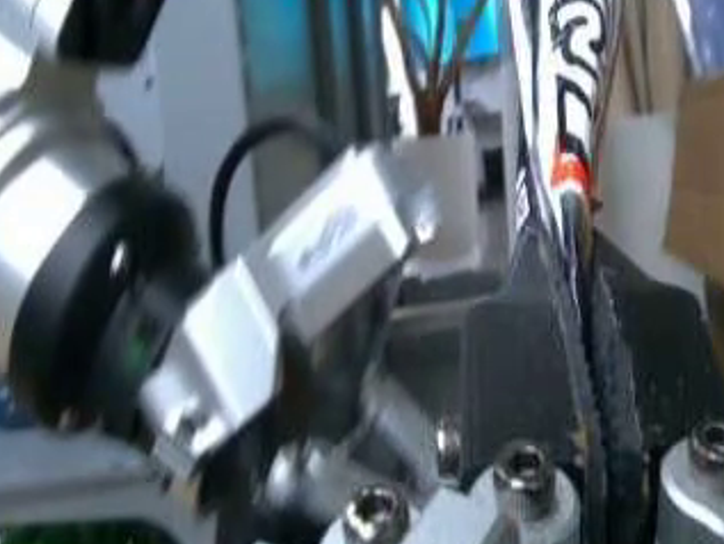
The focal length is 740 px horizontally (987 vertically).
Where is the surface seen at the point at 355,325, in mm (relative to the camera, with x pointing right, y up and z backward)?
(-1, -12, -216)

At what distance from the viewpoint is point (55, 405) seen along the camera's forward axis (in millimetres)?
226

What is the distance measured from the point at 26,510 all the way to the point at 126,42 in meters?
0.340

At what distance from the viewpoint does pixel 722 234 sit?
740 mm

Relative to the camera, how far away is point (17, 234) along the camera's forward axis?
8.85 inches

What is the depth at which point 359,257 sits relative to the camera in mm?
200

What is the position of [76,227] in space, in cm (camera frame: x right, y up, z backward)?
(-7.8, 0.9, -22.2)

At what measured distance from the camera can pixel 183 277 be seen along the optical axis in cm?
22.4

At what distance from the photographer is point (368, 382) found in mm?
227

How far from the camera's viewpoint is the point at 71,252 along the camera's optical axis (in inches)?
8.67

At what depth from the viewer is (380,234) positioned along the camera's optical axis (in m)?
0.198

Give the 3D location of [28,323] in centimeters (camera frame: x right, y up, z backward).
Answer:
(-9.0, -1.1, -22.1)

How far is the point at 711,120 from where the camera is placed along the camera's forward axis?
77.2cm
